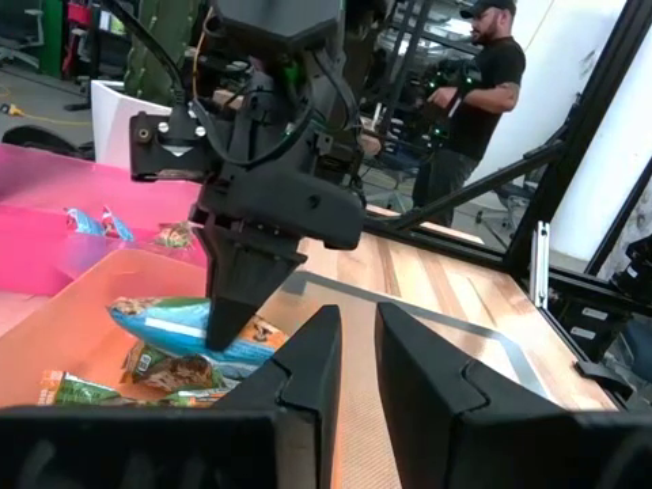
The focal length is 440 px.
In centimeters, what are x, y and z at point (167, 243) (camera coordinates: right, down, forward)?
(-17.5, -0.1, 48.5)

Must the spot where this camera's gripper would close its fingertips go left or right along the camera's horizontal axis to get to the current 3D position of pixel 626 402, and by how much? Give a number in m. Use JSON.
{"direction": "right", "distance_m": 0.335}

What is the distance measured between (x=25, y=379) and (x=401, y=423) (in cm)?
24.4

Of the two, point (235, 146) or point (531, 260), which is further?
point (531, 260)

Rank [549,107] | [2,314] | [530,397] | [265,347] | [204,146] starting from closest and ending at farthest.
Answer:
1. [530,397]
2. [204,146]
3. [265,347]
4. [2,314]
5. [549,107]

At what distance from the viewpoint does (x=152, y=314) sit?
25.8cm

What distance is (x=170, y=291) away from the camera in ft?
1.182

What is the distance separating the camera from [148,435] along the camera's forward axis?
35 millimetres

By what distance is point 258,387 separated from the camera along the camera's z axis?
0.064 meters

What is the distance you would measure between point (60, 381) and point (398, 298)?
40.4 centimetres

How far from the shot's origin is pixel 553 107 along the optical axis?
3.956 meters

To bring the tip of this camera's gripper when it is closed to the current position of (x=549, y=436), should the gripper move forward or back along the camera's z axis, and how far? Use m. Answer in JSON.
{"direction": "back", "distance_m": 0.070}

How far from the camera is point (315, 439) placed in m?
0.055

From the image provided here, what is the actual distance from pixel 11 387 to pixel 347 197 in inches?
8.01

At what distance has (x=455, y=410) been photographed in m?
0.059

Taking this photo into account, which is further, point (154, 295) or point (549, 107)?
point (549, 107)

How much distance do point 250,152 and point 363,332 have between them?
0.273 metres

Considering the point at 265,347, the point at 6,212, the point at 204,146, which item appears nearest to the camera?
the point at 204,146

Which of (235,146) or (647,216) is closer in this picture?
(235,146)

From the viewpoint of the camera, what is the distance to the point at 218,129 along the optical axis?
24.1 centimetres

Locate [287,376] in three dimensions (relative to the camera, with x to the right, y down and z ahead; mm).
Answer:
(-6, 20, 68)

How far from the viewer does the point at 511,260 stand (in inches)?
31.27

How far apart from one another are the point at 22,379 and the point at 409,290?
18.23 inches

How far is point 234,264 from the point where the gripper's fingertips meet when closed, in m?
0.150

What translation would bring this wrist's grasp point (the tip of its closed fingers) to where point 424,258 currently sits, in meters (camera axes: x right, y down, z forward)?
(0.156, 0.004, 0.633)

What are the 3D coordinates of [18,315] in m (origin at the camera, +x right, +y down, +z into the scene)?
(-0.241, 0.056, 0.338)

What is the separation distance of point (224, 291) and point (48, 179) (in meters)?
0.370
